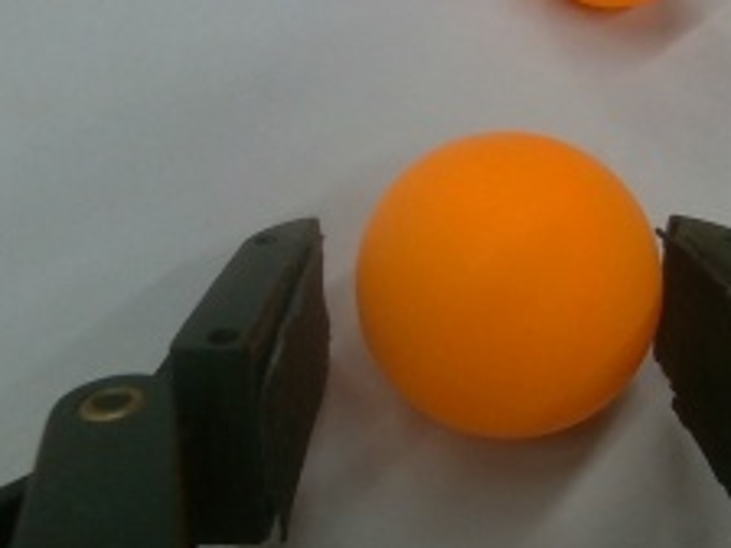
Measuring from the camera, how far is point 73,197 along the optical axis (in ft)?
0.397

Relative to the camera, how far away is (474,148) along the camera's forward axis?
7.6 cm

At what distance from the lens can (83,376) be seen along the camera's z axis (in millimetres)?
107

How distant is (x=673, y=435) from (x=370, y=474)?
4.7 centimetres

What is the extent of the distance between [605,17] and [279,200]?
0.086 metres

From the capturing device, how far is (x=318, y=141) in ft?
0.426

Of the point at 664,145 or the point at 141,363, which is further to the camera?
the point at 664,145

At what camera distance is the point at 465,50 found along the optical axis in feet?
0.469

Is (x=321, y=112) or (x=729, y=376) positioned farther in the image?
(x=321, y=112)

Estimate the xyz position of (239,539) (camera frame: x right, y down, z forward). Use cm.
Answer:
(-1.2, 2.6, 7.2)

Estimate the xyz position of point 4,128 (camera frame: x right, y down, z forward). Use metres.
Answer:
(-0.062, -0.025, 0.127)

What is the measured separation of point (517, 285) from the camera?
7.8cm

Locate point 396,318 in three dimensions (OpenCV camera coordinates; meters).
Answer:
(0.004, 0.005, 0.085)

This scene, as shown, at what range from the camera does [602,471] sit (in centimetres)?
10.4

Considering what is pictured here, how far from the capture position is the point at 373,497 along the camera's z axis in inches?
3.98

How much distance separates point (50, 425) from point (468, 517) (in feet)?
0.193

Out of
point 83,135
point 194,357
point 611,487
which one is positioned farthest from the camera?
point 83,135

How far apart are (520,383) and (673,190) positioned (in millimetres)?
69

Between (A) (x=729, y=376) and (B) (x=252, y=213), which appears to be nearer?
(A) (x=729, y=376)

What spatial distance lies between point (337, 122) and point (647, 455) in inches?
3.07

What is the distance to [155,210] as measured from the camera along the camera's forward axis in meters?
0.121

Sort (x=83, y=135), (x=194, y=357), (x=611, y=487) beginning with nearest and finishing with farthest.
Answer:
(x=194, y=357)
(x=611, y=487)
(x=83, y=135)

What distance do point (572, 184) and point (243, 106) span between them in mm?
74
